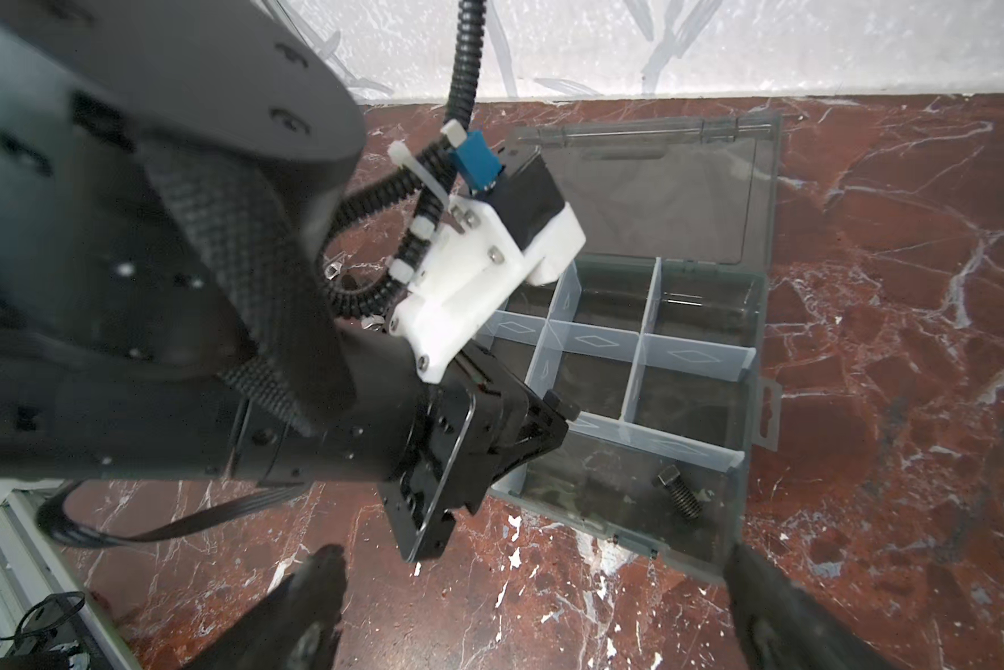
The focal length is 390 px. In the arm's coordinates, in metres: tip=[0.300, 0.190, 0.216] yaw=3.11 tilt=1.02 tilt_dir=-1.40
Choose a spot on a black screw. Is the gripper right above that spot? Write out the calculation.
Black screw: pixel (672, 482)
Going straight down, the gripper lands at: (620, 571)
Offset right in the image ≈ 0.043 m
Offset up in the image ≈ 0.048 m
Image right, in the arm's axes = (cos(yaw), sin(yaw)) = (cos(3.11), sin(3.11)) = (-1.000, 0.032)
Image up, in the arm's axes = (-sin(yaw), cos(yaw)) = (-0.032, -1.000)
Move = offset right × image right + offset up × image up = 0.043 × (-1.000, 0.032) + 0.048 × (-0.032, -1.000) = (-0.045, -0.047) m
Target = tip + move = (0.300, 0.190) + (-0.045, -0.047) = (0.255, 0.143) m
Distance to move = √((-0.045)² + (-0.047)²) = 0.065 m
Lined up (within 0.02 m)? 0.065 ≥ 0.02, so no
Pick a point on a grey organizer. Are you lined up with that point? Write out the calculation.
Grey organizer: pixel (683, 410)
Going straight down, the gripper lands at: (620, 571)
Offset right in the image ≈ 0.061 m
Offset up in the image ≈ 0.101 m
Image right, in the arm's axes = (cos(yaw), sin(yaw)) = (cos(3.11), sin(3.11)) = (-1.000, 0.032)
Image up, in the arm's axes = (-sin(yaw), cos(yaw)) = (-0.032, -1.000)
Move = offset right × image right + offset up × image up = 0.061 × (-1.000, 0.032) + 0.101 × (-0.032, -1.000) = (-0.064, -0.099) m
Target = tip + move = (0.300, 0.190) + (-0.064, -0.099) = (0.236, 0.091) m
Distance to move = √((-0.064)² + (-0.099)²) = 0.118 m
Lined up (within 0.02 m)? 0.118 ≥ 0.02, so no
